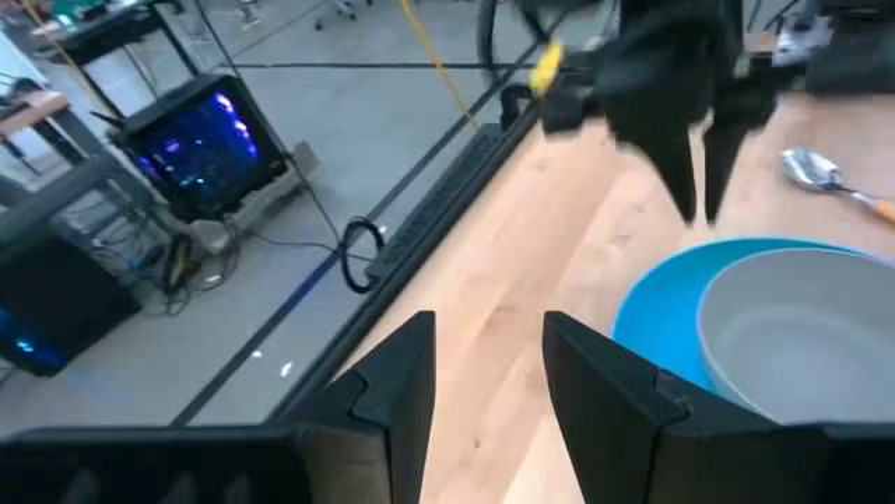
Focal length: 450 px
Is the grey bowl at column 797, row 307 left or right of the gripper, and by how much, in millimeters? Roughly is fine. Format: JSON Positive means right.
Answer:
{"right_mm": 266}
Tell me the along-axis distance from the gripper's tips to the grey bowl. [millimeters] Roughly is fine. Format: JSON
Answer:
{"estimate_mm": 227}
